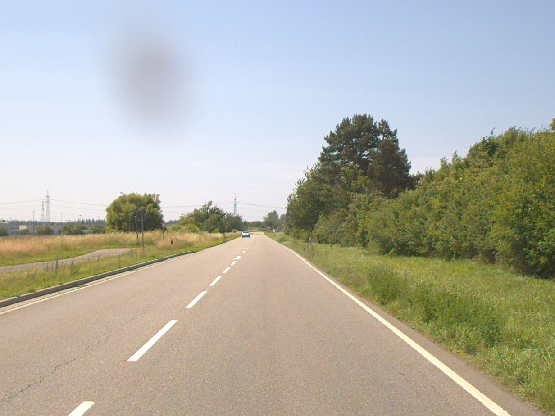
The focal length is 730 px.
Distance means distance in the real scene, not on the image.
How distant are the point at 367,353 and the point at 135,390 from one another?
315cm

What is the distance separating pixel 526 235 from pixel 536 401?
43.8 ft

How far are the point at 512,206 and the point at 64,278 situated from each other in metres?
14.1

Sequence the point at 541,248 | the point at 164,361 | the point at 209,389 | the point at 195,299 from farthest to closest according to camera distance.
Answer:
the point at 541,248 > the point at 195,299 > the point at 164,361 > the point at 209,389

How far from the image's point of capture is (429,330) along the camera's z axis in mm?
10769

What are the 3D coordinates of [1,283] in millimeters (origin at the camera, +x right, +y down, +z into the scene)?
(-7808, 2038, 20556)

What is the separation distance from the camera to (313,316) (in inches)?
509

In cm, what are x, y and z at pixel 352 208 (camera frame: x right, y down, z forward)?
(658, 4, 6319)

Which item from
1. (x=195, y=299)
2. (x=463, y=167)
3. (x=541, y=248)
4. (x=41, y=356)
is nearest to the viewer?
(x=41, y=356)

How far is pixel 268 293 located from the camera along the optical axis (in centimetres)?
1772

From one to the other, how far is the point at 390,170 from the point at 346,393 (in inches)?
2519

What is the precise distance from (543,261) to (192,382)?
44.7 ft

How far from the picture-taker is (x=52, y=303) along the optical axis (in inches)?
646

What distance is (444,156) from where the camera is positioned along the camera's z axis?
3486cm

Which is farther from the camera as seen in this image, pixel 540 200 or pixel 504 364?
pixel 540 200

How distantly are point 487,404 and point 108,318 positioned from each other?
840 centimetres

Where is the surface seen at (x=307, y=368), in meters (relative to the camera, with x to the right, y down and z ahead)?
(0.33, 1.71, 8.09)

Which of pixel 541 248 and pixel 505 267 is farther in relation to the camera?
pixel 505 267

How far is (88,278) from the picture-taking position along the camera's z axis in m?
23.3

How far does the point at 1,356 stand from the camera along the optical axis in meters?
9.14

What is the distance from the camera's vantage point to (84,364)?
27.8 ft

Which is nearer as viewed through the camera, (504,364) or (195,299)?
(504,364)

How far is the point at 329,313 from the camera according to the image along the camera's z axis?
13438 mm
